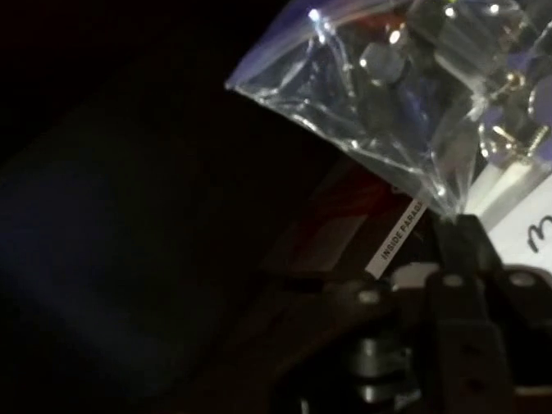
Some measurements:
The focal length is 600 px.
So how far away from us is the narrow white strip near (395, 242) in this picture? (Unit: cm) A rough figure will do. 38 cm.
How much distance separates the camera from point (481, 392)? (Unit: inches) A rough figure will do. 3 in.
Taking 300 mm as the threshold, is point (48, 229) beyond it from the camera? Yes.
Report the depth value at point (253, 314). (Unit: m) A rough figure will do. 0.55 m.
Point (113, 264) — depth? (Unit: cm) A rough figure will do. 57 cm.
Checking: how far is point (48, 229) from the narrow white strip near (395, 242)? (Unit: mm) 335 mm.
